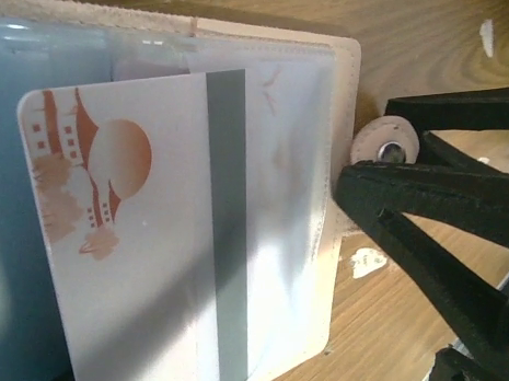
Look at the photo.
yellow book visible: Nope
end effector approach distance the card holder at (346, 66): 60 millimeters
